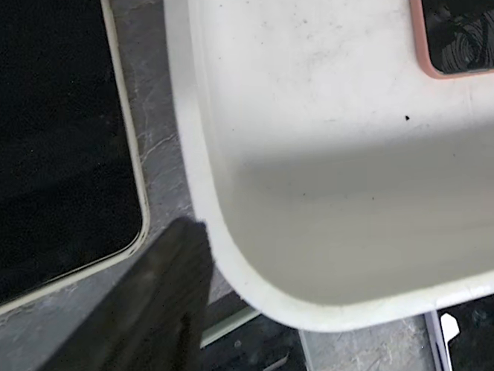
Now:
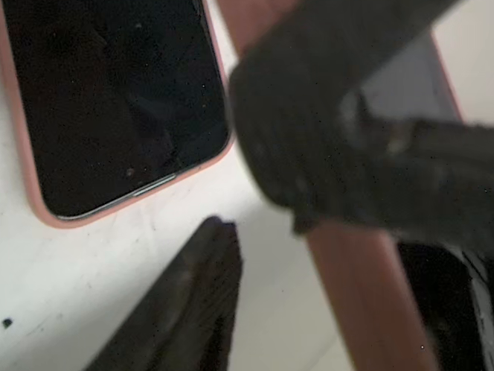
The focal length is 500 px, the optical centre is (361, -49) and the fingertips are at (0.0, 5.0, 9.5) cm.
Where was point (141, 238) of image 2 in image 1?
[464, 102]
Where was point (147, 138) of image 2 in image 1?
[473, 44]
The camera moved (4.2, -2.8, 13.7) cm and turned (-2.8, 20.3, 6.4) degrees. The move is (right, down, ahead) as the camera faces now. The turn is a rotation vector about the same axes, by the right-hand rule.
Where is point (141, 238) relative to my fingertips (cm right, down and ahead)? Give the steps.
Match in image 1: (464, 102)
Lens distortion: small
Without the rotation = (464, 102) rotated by (2.8, -20.3, -6.4) degrees = (299, 71)
Disparity in y = 71 − 238 = -167 px
Pixels from centre = 71 − (-49) = 120 px
Depth = (focal length × move down − pixels from centre × move ahead) ÷ disparity = (500 × (-2.8) − 120 × 13.7) ÷ (-167) = (-1400 − 1644) ÷ (-167) = -3044 ÷ (-167) = 18.2 cm
Right of the camera ≈ -8.0 cm
Down from the camera ≈ 9.8 cm
Offset = (right, down, depth) − fingertips = (-8.0, 9.8, 18.2) − (0.0, 5.0, 9.5) = (-8.0, 4.8, 8.7) cm
If I closed now, would that point be between the fingertips? no
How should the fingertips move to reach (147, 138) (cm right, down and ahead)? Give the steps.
Match in image 1: (473, 44)
Lens distortion: small
Without the rotation = (473, 44) rotated by (2.8, -20.3, -6.4) degrees = (302, 14)
Disparity in x = 302 − 147 = 155 px
Pixels from centre = 302 − 361 = -59 px
Depth = (focal length × move right − pixels from centre × move ahead) ÷ disparity = (500 × 4.2 − (-59) × 13.7) ÷ 155 = (2100 − (-808.3)) ÷ 155 = 2908.3 ÷ 155 = 18.8 cm
Right of the camera ≈ -8.1 cm
Down from the camera ≈ 6.6 cm
Offset = (right, down, depth) − fingertips = (-8.1, 6.6, 18.8) − (0.0, 5.0, 9.5) = (-8.1, 1.6, 9.3) cm
If I closed now, would that point be between the fingertips? no
